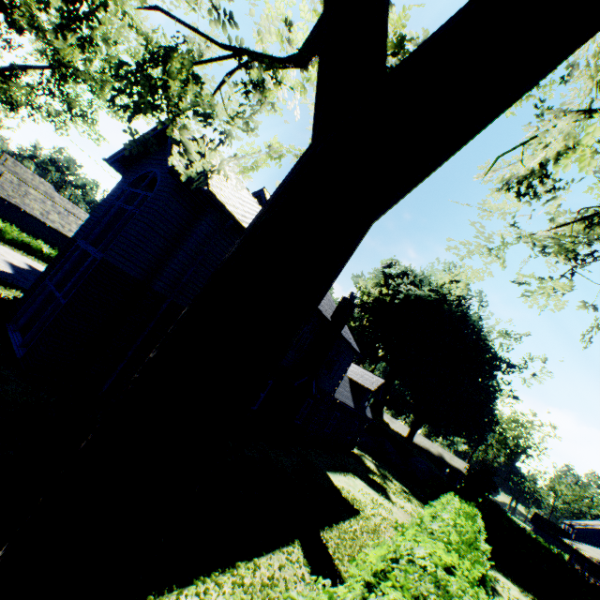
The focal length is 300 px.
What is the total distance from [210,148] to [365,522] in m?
14.9

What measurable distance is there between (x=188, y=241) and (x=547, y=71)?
950 cm

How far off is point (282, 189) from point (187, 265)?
929 centimetres

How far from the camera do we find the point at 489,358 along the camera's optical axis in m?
38.6

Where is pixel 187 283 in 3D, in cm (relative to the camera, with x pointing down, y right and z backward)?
(-54, -373, -990)

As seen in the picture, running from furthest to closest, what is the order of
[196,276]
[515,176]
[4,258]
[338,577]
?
[4,258] > [196,276] > [338,577] > [515,176]

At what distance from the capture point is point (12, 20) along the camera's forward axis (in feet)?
70.5

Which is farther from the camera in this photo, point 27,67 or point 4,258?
point 27,67

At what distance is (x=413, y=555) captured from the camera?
6.41 m

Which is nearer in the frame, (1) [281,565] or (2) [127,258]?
(1) [281,565]

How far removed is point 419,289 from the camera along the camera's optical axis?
4897 centimetres

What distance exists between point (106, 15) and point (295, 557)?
35.9 ft

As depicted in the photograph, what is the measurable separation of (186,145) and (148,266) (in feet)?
25.9

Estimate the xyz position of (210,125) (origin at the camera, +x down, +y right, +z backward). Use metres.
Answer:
(-2.10, -1.07, -3.60)

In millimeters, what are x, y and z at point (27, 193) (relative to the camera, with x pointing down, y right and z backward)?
(-10929, -27972, -30812)

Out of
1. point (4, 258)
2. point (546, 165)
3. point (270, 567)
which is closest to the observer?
point (546, 165)

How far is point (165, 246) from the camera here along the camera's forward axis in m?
9.52

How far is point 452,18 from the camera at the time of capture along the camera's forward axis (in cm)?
112

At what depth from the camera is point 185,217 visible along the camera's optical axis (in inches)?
381

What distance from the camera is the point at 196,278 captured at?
397 inches

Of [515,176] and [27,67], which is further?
[27,67]

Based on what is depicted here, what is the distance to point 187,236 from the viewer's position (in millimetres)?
9609

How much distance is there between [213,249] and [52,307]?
5.04 metres
